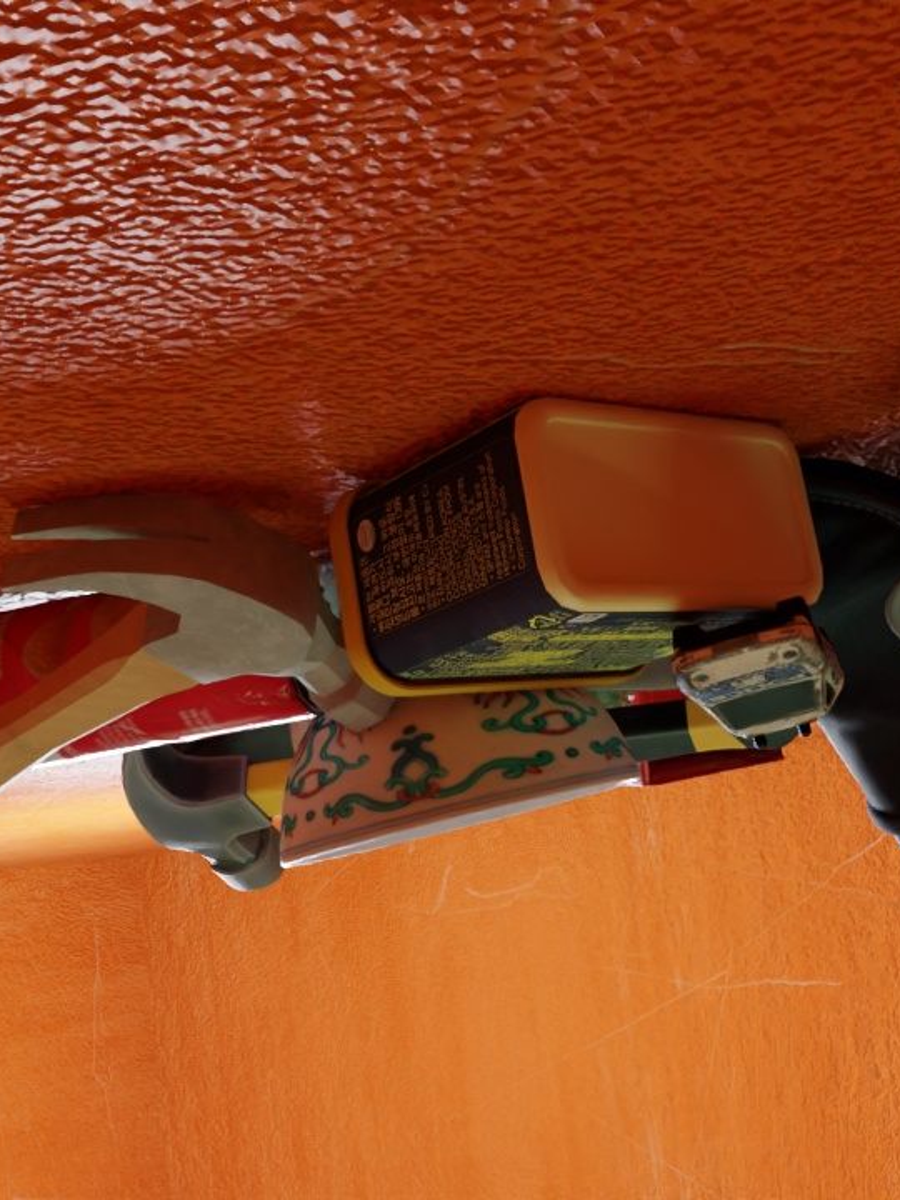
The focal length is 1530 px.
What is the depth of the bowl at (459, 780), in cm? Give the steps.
Opposite edges: (277, 816), (623, 736)
True size: about 14.1 cm
Size in pixels = sqrt((623 - 277)^2 + (816 - 736)^2) = 355 px
Distance from the camera = focal length * true size / size in pixels = 1530 * 14.1 / 355 = 60.8 cm
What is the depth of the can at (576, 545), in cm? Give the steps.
Opposite edges: (333, 558), (814, 526)
True size: about 16.6 cm
Size in pixels = sqrt((814 - 333)^2 + (558 - 526)^2) = 482 px
Distance from the camera = focal length * true size / size in pixels = 1530 * 16.6 / 482 = 52.7 cm
